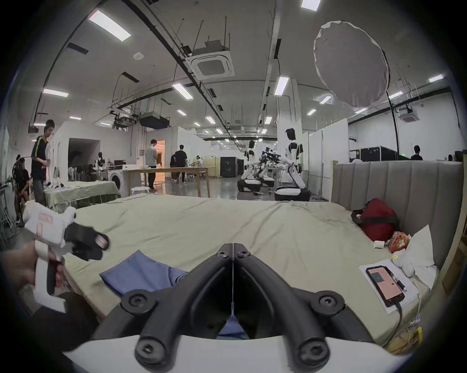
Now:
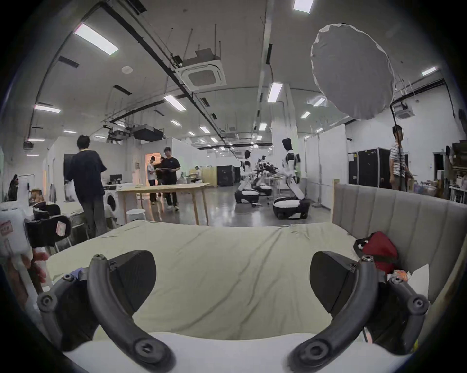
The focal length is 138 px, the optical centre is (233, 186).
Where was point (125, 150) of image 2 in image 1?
[130, 137]
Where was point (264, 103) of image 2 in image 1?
[271, 97]
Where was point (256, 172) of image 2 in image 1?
[259, 163]
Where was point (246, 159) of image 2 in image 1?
[251, 148]
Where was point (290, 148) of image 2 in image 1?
[294, 138]
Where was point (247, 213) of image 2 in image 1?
[249, 199]
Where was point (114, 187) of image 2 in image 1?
[120, 167]
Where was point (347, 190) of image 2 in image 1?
[345, 168]
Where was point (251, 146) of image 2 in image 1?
[256, 140]
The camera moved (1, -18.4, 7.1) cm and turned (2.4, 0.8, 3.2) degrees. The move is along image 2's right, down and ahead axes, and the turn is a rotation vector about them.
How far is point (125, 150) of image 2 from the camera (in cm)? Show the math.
In image 1: (130, 137)
Lens distortion: too large to triangulate
Depth ≈ 641.0 cm
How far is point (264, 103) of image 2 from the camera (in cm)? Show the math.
In image 1: (271, 97)
Lens distortion: too large to triangulate
Depth ≈ 641.9 cm
